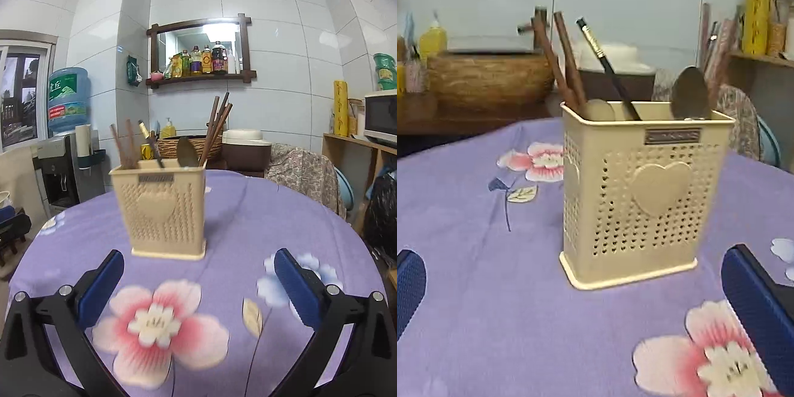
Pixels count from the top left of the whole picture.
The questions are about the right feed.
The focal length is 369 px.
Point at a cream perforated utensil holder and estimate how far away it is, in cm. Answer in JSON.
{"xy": [642, 192], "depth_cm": 29.2}
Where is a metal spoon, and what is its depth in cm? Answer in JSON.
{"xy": [690, 91], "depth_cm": 31.8}
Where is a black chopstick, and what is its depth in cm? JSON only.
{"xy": [608, 67], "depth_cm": 32.9}
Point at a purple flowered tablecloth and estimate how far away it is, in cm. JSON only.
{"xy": [513, 342], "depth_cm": 24.6}
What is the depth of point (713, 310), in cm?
28.5
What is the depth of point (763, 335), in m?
0.078
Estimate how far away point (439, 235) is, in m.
0.374
